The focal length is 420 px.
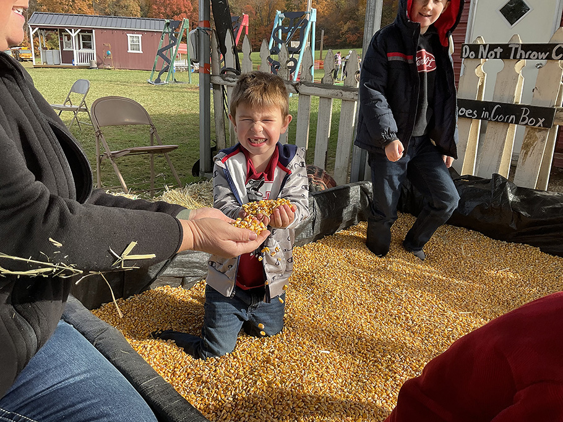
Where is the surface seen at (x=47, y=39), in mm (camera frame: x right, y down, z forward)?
(-23563, -17244, 42156)

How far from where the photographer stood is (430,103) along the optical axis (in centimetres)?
328

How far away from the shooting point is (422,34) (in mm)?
3172

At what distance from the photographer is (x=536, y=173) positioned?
392 cm

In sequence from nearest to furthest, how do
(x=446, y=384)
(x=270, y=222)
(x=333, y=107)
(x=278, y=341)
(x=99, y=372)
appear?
(x=446, y=384)
(x=99, y=372)
(x=270, y=222)
(x=278, y=341)
(x=333, y=107)

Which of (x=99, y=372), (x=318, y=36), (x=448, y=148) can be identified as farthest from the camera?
(x=318, y=36)

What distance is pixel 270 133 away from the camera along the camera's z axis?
2119mm

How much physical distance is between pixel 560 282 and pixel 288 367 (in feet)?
7.71

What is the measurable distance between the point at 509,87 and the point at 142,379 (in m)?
3.97

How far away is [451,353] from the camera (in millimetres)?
787

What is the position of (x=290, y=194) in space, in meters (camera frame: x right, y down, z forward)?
(0.05, -0.08, 2.19)

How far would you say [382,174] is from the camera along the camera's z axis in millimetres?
3320

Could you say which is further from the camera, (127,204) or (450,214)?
(450,214)

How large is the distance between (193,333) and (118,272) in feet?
2.01

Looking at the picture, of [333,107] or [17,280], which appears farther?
[333,107]

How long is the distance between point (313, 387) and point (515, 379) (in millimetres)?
1498

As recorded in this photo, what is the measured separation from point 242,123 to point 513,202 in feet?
9.15

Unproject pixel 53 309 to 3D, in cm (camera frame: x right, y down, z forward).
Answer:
(-67, 29, 123)

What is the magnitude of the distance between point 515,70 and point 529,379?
401 cm

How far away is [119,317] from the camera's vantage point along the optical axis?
8.18 ft

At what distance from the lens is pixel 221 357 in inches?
87.4

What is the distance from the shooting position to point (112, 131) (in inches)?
385

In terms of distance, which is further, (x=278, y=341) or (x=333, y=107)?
(x=333, y=107)
